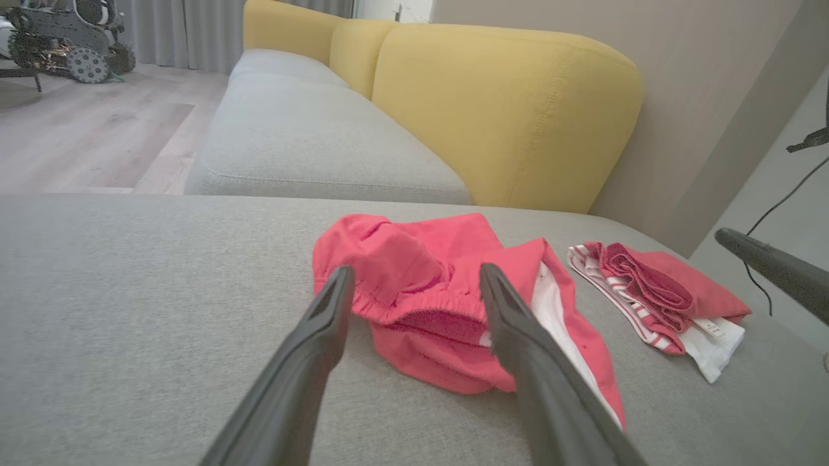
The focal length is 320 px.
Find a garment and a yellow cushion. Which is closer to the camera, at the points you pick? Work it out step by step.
Garment: at (683, 312), depth ~ 30.7 cm
Yellow cushion: at (358, 37), depth ~ 166.3 cm
Depths: 30.7 < 166.3
Closer: garment
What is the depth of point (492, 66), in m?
0.737
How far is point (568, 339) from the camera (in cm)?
21.8
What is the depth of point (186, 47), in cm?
269.7
